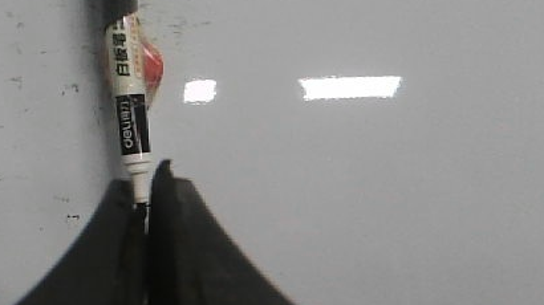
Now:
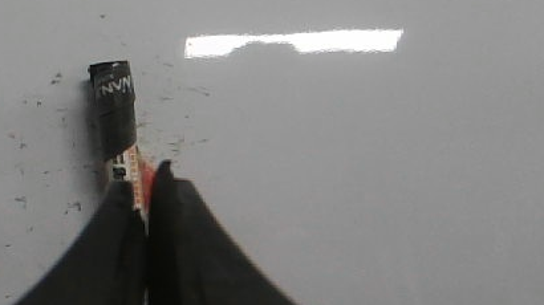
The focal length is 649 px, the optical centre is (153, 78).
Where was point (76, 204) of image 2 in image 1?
[73, 86]
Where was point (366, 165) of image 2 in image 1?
[375, 49]
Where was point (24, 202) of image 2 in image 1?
[19, 82]
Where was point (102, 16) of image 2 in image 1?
out of view
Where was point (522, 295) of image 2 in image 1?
[541, 185]
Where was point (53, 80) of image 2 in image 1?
out of view
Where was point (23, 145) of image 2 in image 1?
[20, 24]
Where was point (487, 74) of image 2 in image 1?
out of view
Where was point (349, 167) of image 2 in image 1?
[357, 51]
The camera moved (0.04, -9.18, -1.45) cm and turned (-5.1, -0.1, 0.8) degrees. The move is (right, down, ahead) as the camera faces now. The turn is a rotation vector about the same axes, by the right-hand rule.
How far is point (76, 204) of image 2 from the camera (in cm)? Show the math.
In image 1: (73, 86)
Lens distortion: small
Corrected for the turn = (73, 86) rotated by (5.1, 0.1, -0.8) degrees = (74, 29)
Disparity in y = 29 - 204 = -175 px
Pixels from centre = 29 - 78 = -49 px
Depth = (focal length · move down - pixels from centre · move ahead) / disparity = (649 · (-9.18) - (-49) · (-1.45)) / (-175) = (-5957.82 - 71.05) / (-175) = -6028.87 / (-175) = 34.5 cm
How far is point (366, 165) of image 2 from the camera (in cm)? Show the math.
In image 1: (375, 49)
Lens distortion: small
Corrected for the turn = (375, 49) rotated by (5.1, 0.1, -0.8) degrees = (377, -12)
Disparity in y = -12 - 165 = -177 px
Pixels from centre = -12 - 78 = -90 px
Depth = (focal length · move down - pixels from centre · move ahead) / disparity = (649 · (-9.18) - (-90) · (-1.45)) / (-177) = (-5957.82 - 130.5) / (-177) = -6088.32 / (-177) = 34.4 cm
